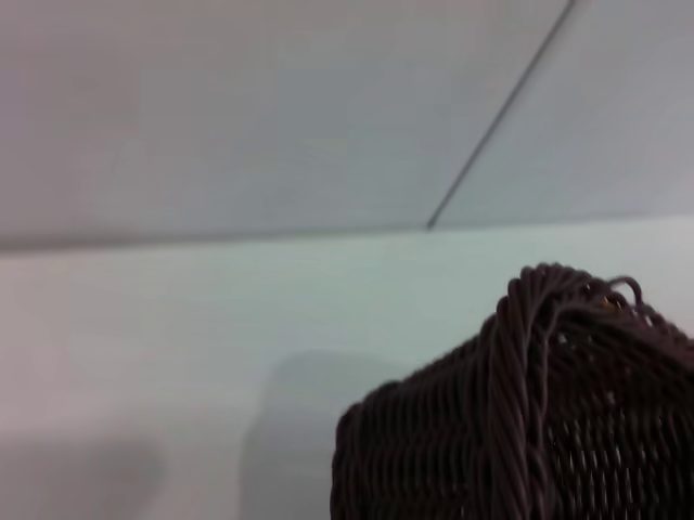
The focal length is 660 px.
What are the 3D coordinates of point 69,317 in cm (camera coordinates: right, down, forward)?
(-15.1, 3.1, 37.3)

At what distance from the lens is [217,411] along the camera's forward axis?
1.207 feet

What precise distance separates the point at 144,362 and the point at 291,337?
0.289ft

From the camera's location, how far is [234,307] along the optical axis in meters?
0.410

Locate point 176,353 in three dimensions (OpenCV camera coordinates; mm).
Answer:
(-94, 52, 381)

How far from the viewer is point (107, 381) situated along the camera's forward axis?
358mm

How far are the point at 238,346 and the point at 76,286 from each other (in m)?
0.099

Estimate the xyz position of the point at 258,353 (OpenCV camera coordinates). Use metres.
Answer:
(-0.049, 0.055, 0.397)

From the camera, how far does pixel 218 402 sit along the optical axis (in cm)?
37.1

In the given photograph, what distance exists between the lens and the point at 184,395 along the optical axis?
1.205ft

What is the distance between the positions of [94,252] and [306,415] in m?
0.160

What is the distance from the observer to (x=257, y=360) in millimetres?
394

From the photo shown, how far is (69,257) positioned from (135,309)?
0.163 ft

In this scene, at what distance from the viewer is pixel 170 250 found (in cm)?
42.1

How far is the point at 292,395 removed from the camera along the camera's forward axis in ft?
1.270

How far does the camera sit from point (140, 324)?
1.264ft

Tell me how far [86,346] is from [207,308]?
0.236 feet

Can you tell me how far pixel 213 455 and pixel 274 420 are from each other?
4.0cm
